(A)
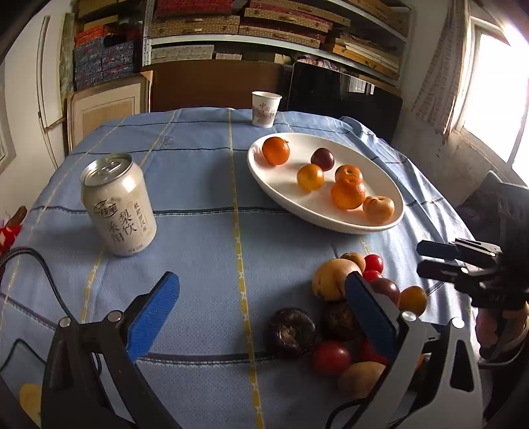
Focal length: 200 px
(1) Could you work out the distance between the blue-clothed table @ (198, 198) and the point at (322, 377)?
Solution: I get 0.242m.
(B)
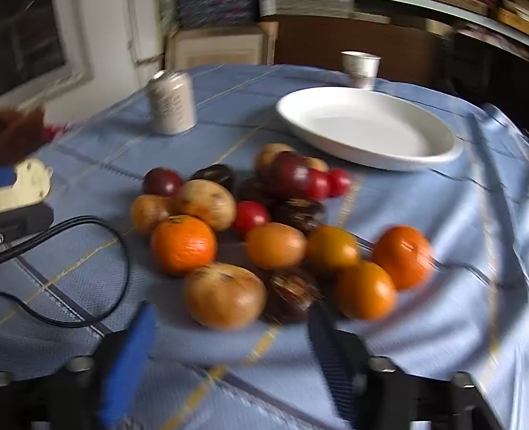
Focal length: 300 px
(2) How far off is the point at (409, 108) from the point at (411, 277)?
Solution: Estimated: 0.365m.
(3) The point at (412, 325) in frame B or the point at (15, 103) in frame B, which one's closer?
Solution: The point at (412, 325) in frame B is the nearer one.
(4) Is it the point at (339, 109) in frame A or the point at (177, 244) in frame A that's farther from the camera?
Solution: The point at (339, 109) in frame A, it's more distant.
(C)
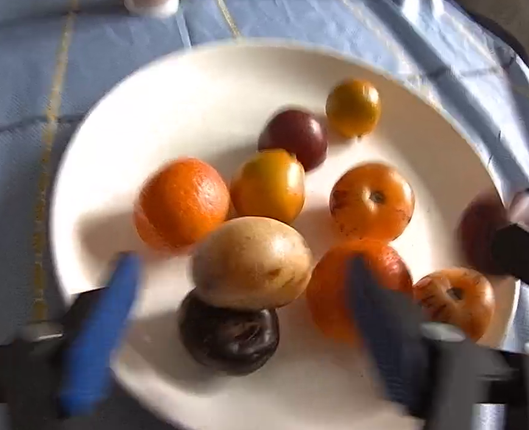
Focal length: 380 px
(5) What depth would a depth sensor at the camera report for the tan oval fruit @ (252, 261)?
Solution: Roughly 0.119m.
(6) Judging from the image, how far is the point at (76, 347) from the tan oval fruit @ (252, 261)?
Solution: Best guess: 0.062m.
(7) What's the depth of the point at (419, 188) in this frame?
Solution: 0.238m from the camera.
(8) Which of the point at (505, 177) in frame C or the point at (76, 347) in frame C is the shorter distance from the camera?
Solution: The nearer one is the point at (76, 347) in frame C.
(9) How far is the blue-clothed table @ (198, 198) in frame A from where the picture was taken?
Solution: It's about 0.254m away.
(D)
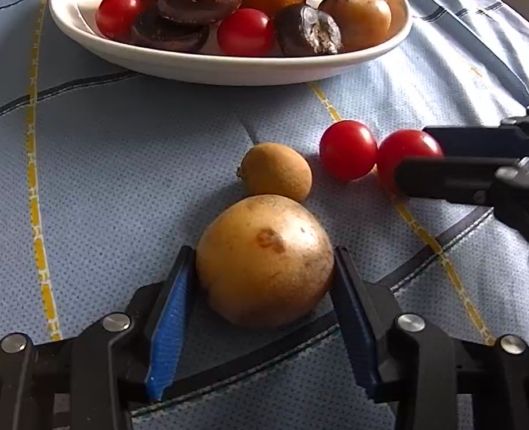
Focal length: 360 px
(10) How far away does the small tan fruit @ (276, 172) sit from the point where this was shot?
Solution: I'd say 0.131m.
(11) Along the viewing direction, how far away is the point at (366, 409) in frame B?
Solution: Somewhere near 0.065m.
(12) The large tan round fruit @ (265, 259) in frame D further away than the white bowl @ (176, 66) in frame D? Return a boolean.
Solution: False
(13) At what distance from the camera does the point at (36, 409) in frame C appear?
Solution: The camera is 0.052m from the point at (36, 409) in frame C.
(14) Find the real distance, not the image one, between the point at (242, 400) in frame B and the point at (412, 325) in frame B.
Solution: I get 0.119m.
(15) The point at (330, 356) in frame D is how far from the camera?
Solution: The point at (330, 356) in frame D sits about 0.121m away.
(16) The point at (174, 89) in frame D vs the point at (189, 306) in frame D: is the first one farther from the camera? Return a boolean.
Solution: True
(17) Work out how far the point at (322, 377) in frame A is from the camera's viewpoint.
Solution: 0.123m or so.
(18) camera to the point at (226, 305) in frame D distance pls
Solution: The camera is 0.106m from the point at (226, 305) in frame D.
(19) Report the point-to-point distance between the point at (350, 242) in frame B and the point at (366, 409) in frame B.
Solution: The distance is about 0.137m.
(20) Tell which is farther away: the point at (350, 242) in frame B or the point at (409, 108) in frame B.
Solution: Probably the point at (409, 108) in frame B.
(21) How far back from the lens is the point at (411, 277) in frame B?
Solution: Looks like 0.177m.
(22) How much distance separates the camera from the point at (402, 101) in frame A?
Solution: 1.185m, roughly.
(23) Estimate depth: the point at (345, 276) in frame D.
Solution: It's about 0.104m away.
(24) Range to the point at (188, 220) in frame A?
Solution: The point at (188, 220) in frame A sits about 0.225m away.
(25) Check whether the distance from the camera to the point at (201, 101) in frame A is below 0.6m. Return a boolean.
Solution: False
